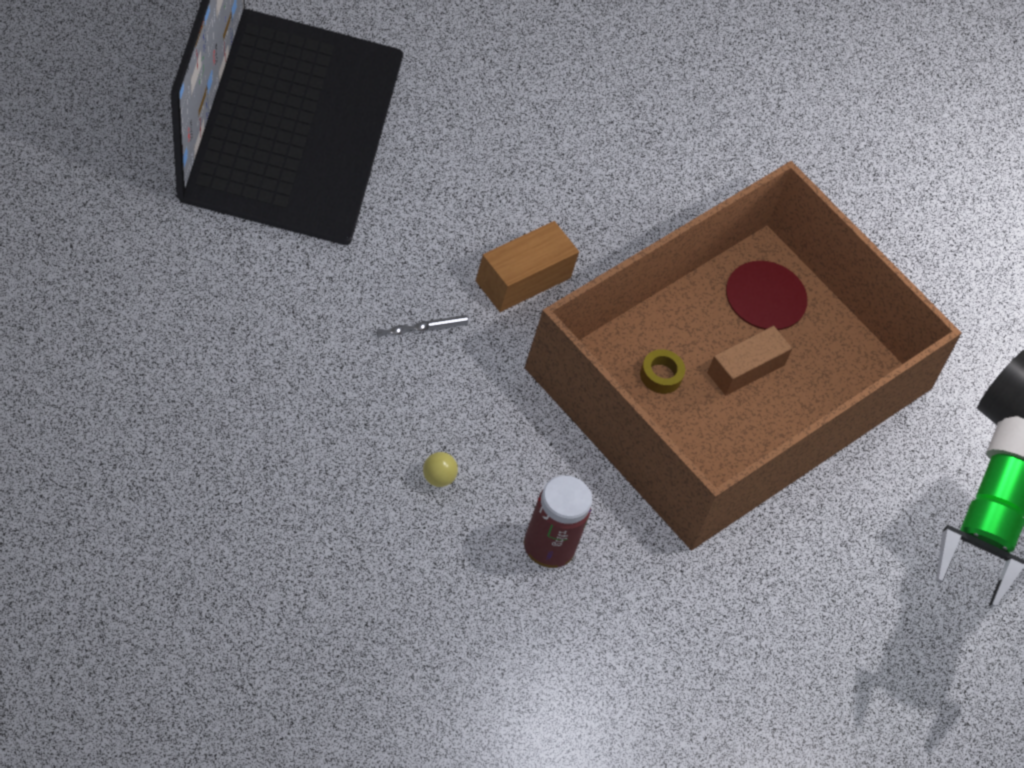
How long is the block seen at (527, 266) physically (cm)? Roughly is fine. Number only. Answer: 12
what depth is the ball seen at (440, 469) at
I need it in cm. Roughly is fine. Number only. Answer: 336
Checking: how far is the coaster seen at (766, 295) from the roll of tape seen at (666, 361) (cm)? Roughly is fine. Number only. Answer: 17
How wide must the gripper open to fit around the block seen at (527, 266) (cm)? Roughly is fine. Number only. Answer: 7
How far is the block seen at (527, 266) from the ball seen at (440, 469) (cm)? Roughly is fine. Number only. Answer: 30
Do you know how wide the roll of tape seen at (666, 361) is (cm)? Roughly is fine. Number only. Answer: 5
